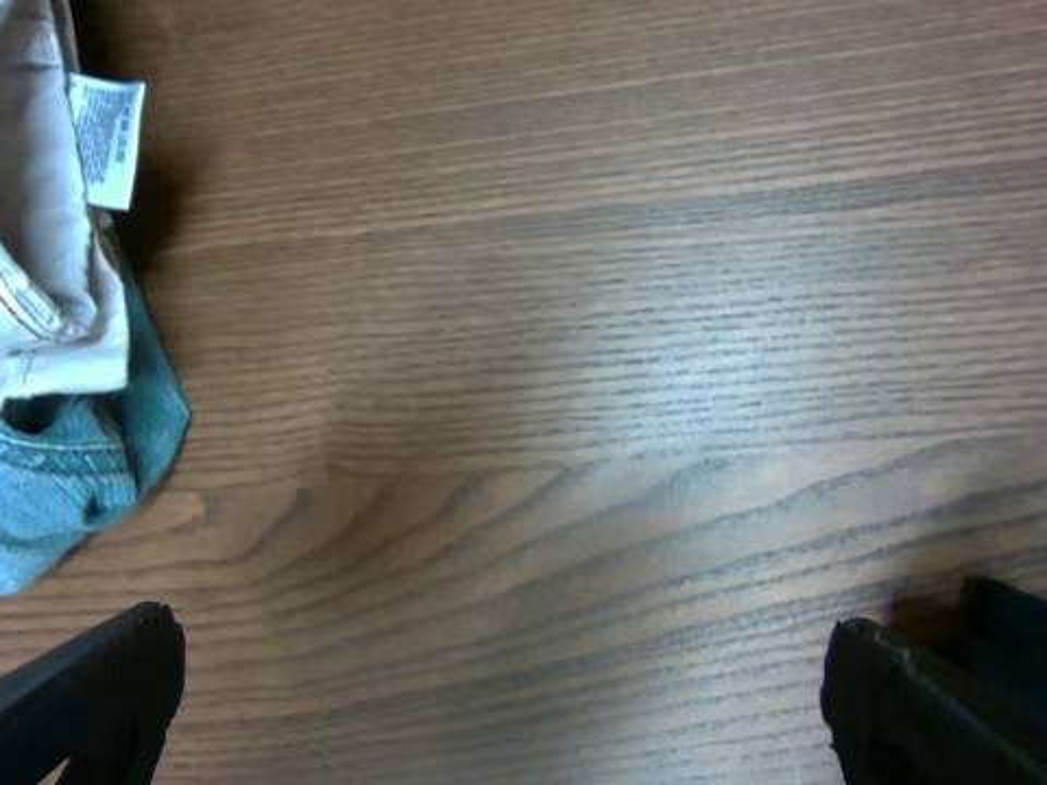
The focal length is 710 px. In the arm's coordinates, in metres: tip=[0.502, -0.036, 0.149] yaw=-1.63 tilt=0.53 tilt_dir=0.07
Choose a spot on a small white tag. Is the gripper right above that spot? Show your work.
Small white tag: at (105, 101)
Spot straight below the gripper: (538, 523)
Gap right in the image ≈ -0.124 m
Gap up in the image ≈ 0.125 m
Image right, in the arm's axes = (cos(yaw), sin(yaw)) = (cos(-1.63), sin(-1.63)) = (-0.059, -0.998)
Image up, in the arm's axes = (-sin(yaw), cos(yaw)) = (0.998, -0.059)
Move = gap right × image right + gap up × image up = -0.124 × (-0.059, -0.998) + 0.125 × (0.998, -0.059) = (0.132, 0.116) m
New position = tip + move = (0.502, -0.036) + (0.132, 0.116) = (0.634, 0.080) m
Length of the move = √(0.132² + 0.116²) = 0.176 m
Lined up (within 0.02 m)? 0.176 ≥ 0.02, so no
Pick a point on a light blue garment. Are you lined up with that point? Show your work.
Light blue garment: at (73, 456)
Spot straight below the gripper: (538, 523)
Gap right in the image ≈ -0.136 m
Gap up in the image ≈ 0.023 m
Image right, in the arm's axes = (cos(yaw), sin(yaw)) = (cos(-1.63), sin(-1.63)) = (-0.059, -0.998)
Image up, in the arm's axes = (-sin(yaw), cos(yaw)) = (0.998, -0.059)
Move = gap right × image right + gap up × image up = -0.136 × (-0.059, -0.998) + 0.023 × (0.998, -0.059) = (0.031, 0.134) m
New position = tip + move = (0.502, -0.036) + (0.031, 0.134) = (0.533, 0.098) m
Length of the move = √(0.031² + 0.134²) = 0.138 m
Lined up (within 0.02 m)? 0.138 ≥ 0.02, so no
